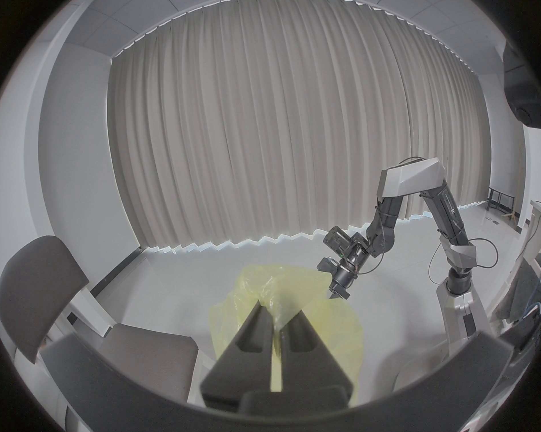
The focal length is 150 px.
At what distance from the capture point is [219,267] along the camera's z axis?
48.90 inches

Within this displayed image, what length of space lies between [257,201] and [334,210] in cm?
77.7

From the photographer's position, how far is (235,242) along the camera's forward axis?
1554 millimetres

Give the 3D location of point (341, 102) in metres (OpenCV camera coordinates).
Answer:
(0.626, -1.013, 1.031)

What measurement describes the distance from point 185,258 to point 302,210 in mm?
1339

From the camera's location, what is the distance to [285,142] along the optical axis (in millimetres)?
1204

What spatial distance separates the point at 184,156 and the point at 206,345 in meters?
1.533

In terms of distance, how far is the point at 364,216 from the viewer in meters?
1.429

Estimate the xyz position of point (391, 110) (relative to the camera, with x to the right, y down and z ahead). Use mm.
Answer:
(1181, -1043, 990)

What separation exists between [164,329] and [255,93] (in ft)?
6.176

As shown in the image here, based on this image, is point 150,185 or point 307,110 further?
point 150,185

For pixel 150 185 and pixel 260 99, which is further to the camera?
pixel 150 185

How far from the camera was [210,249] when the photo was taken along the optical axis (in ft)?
5.092

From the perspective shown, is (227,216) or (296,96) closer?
(296,96)

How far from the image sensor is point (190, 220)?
146.8 centimetres

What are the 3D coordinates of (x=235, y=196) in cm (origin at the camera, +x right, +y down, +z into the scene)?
(-33.9, -18.7, 142.5)

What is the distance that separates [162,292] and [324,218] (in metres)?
1.644

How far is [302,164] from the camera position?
127.0 centimetres

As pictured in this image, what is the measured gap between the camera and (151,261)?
1423mm

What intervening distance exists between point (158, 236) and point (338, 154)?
85.67 inches

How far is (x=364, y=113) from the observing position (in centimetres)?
104.6
